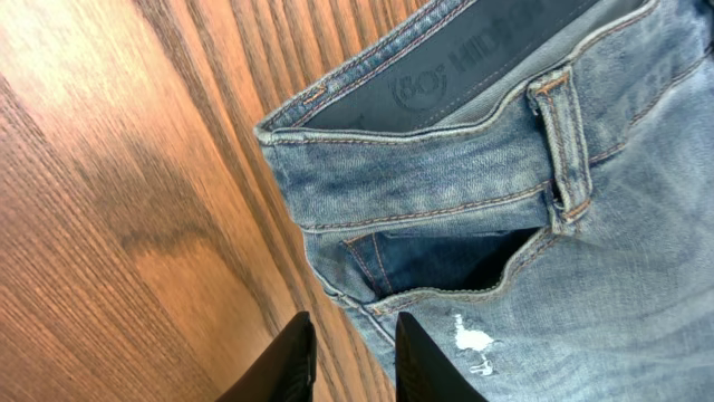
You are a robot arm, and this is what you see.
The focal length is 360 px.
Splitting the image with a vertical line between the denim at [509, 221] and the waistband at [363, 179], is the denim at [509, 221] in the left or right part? Right
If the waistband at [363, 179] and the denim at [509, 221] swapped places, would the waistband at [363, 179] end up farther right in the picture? Yes
